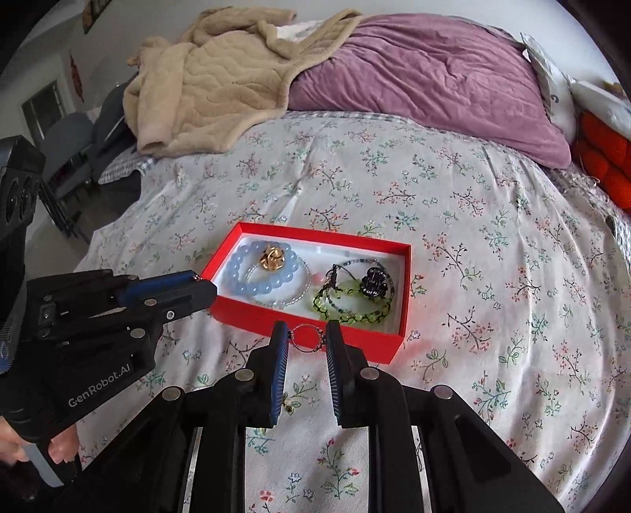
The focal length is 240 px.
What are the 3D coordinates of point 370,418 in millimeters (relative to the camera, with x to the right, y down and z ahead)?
(19, 46, 62)

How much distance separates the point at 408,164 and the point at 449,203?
92 millimetres

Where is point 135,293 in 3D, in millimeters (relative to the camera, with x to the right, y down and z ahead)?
(-106, 17, 121)

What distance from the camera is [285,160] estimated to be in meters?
0.399

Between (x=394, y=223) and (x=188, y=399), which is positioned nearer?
(x=188, y=399)

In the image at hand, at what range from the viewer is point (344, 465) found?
139 millimetres

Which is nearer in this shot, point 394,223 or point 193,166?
point 394,223

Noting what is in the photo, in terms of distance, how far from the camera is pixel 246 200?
358 millimetres

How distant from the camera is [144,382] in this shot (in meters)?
0.195

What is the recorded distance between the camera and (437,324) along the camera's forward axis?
0.673ft

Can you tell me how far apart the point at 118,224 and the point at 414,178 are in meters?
0.651

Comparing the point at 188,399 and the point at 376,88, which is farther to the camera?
the point at 376,88

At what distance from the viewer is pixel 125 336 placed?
0.247 feet

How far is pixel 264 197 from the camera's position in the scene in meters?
0.355

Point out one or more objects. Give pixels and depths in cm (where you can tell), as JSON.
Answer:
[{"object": "purple pillow", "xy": [426, 83], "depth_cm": 41.4}, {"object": "small gold earring", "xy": [288, 406], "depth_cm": 18.0}, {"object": "thin wire hoop earring", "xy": [308, 337]}, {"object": "beige blanket", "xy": [213, 83], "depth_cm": 57.3}]

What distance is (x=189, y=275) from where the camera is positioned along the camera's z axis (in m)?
0.152

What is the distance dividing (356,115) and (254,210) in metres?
0.341

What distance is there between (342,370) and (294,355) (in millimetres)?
136
